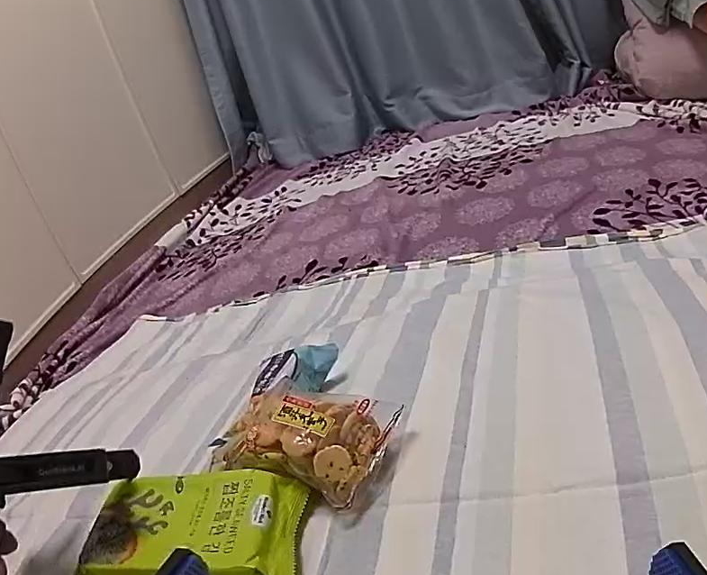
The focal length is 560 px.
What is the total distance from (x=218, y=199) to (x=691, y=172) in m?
1.160

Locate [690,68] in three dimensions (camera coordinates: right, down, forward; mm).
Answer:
(739, -549, 1043)

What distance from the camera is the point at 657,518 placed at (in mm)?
218

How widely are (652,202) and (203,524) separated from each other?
730mm

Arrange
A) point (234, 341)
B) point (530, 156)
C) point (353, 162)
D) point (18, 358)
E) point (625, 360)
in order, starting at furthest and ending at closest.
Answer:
1. point (353, 162)
2. point (530, 156)
3. point (18, 358)
4. point (234, 341)
5. point (625, 360)

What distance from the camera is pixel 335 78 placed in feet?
4.913

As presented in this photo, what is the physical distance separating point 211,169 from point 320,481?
1.415m

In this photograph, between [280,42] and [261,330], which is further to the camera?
[280,42]

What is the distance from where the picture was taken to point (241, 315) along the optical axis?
0.814 meters

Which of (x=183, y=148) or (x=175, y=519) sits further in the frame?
(x=183, y=148)

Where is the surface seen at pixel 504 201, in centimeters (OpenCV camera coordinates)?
(24.3, -14.7, 88.5)

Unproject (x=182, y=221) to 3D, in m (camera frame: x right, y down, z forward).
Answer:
(-0.446, -0.183, 1.401)

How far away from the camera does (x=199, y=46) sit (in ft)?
4.988

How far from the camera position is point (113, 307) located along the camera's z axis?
111.6 centimetres

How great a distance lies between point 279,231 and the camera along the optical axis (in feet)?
3.731

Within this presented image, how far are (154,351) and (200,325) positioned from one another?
8.2cm

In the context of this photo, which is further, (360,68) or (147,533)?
(360,68)

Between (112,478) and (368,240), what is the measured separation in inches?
26.51

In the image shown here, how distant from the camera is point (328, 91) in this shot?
1519 mm

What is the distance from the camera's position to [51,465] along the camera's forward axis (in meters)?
0.260

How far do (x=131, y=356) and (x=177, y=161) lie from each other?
77.6 cm

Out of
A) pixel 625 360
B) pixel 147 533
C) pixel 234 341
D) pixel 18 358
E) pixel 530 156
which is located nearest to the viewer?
pixel 147 533

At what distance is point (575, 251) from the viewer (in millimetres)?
655
